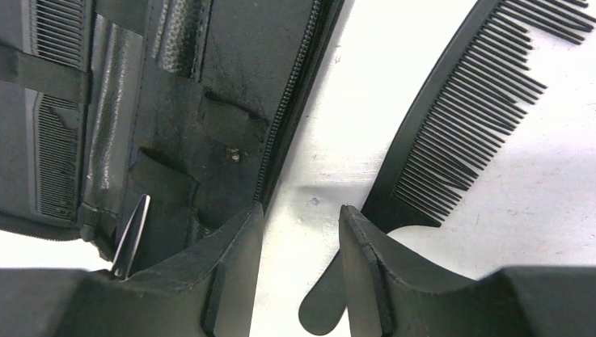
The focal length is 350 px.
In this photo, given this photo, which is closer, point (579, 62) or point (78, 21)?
point (579, 62)

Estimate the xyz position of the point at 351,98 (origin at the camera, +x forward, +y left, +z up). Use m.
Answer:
(0.146, -0.022, 0.029)

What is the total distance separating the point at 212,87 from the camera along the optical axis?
0.529 ft

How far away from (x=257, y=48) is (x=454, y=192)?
0.10 meters

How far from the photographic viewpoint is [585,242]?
0.409 ft

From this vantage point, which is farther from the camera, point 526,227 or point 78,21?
point 78,21

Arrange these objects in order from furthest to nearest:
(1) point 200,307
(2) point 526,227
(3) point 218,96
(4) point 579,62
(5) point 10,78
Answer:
(5) point 10,78 > (3) point 218,96 > (2) point 526,227 > (4) point 579,62 > (1) point 200,307

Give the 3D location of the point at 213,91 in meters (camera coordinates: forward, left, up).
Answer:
(0.161, 0.038, 0.035)

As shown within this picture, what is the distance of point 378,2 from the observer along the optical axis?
13.2 centimetres

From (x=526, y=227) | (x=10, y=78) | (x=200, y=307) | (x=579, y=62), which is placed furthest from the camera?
(x=10, y=78)

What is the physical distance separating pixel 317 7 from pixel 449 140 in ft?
0.24

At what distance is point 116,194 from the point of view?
21.6cm

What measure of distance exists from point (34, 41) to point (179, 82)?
0.08 m

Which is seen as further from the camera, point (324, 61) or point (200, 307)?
point (324, 61)

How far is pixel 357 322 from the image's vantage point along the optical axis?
98 mm

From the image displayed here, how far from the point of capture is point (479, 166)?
132 millimetres

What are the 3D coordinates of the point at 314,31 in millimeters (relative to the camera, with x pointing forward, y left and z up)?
(139, -6, 55)

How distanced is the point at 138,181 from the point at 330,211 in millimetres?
110

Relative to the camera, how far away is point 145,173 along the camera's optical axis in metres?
0.19

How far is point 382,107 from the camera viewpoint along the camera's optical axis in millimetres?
142

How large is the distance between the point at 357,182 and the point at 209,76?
0.08 meters

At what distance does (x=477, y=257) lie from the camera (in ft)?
0.47

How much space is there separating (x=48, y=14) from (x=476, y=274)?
0.24 meters
